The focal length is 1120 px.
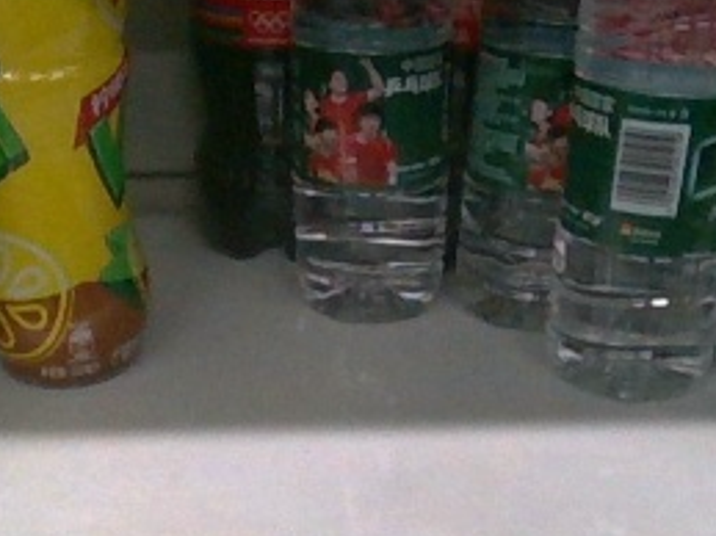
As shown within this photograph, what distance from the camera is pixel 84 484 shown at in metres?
0.364

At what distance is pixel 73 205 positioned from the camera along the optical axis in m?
0.392

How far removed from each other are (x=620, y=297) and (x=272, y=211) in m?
0.177

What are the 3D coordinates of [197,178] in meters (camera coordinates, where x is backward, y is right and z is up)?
(-0.534, -0.075, 0.041)

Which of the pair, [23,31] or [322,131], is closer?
[23,31]

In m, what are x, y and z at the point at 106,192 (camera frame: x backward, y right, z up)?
(-0.402, -0.089, 0.026)

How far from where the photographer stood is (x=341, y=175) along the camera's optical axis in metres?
0.452

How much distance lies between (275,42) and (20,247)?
14.7cm

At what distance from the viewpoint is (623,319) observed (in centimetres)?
40.7

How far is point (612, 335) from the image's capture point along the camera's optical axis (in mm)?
411

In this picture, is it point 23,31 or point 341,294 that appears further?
point 341,294

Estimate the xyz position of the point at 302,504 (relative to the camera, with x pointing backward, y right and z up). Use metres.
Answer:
(-0.358, -0.018, -0.077)

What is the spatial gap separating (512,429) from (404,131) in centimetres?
12.3

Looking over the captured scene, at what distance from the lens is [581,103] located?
1.289ft

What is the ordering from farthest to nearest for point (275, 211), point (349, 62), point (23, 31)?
point (275, 211) → point (349, 62) → point (23, 31)

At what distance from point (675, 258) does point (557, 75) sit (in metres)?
0.082

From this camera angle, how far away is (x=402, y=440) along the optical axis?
1.294 ft

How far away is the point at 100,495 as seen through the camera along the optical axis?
1.174ft

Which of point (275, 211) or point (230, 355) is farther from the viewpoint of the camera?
point (275, 211)

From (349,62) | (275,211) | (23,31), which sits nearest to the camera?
(23,31)

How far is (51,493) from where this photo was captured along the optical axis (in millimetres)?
359

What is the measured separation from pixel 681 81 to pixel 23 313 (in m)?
0.236

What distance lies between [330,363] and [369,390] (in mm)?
27
